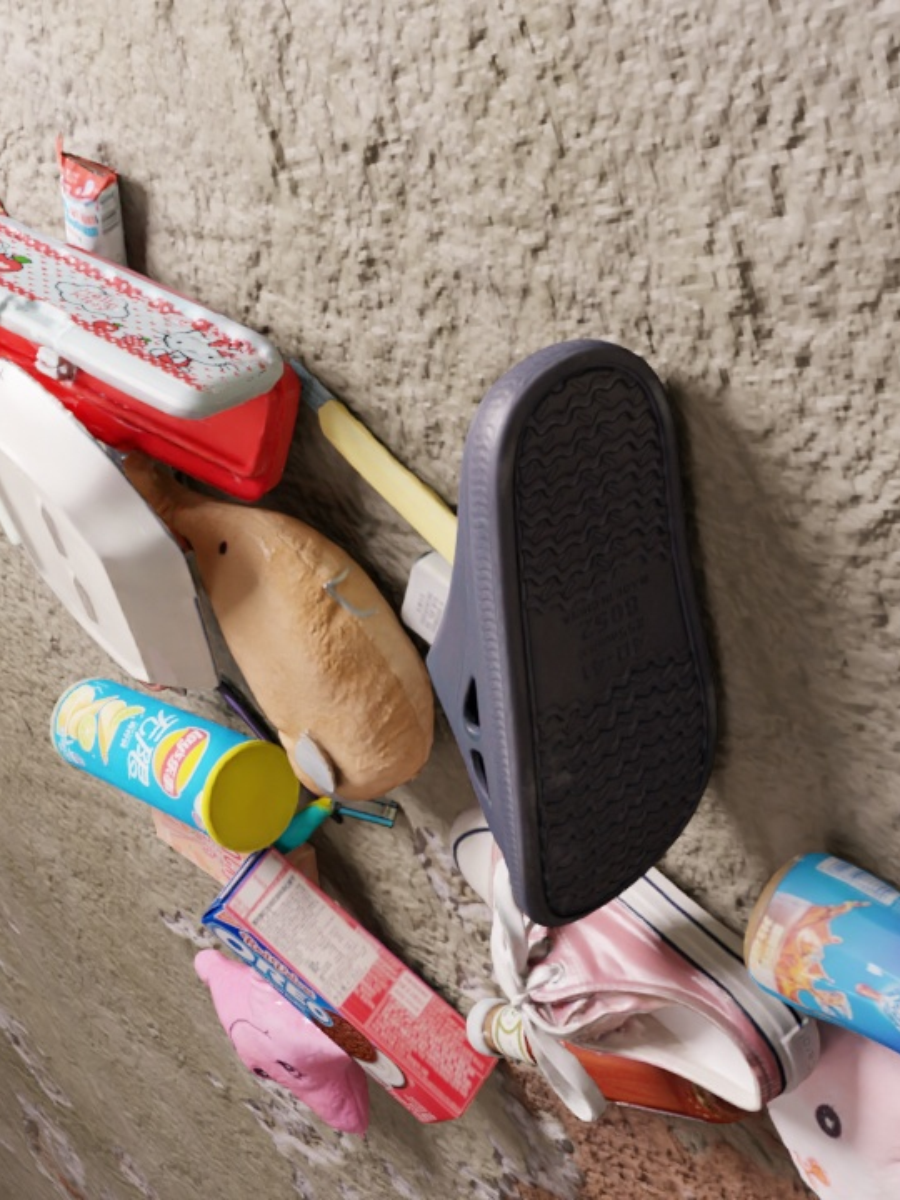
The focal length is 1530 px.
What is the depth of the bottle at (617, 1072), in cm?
83.6
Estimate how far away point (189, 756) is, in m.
0.989
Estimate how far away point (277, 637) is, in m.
0.767
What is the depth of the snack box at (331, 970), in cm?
100.0
